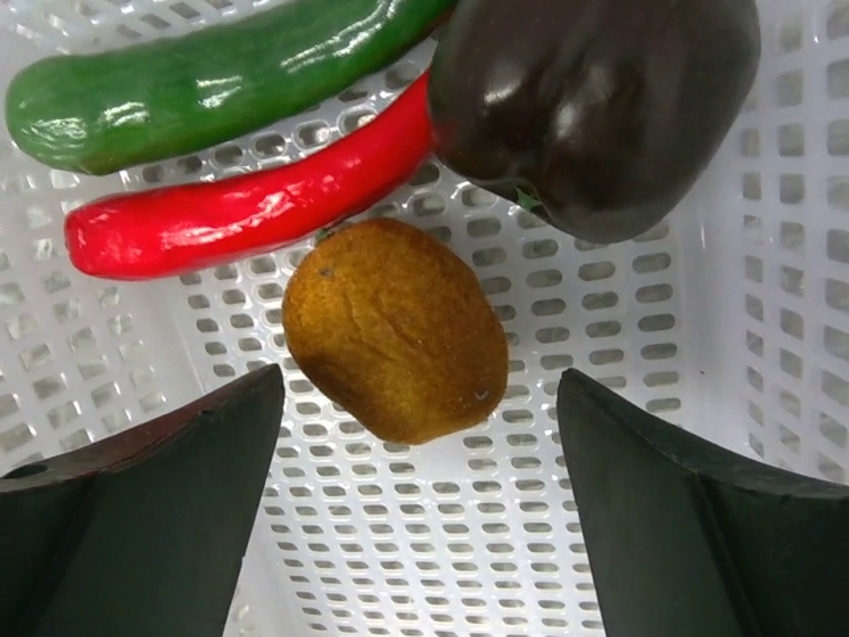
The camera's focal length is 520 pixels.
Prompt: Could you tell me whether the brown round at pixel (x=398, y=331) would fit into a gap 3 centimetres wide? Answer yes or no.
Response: no

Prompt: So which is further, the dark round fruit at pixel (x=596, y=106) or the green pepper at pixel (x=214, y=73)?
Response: the green pepper

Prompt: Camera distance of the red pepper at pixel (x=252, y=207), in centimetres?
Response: approximately 14.7 centimetres

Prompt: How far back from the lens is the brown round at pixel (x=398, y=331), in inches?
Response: approximately 5.2 inches

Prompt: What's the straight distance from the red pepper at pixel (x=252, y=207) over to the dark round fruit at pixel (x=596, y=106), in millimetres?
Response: approximately 97 millimetres

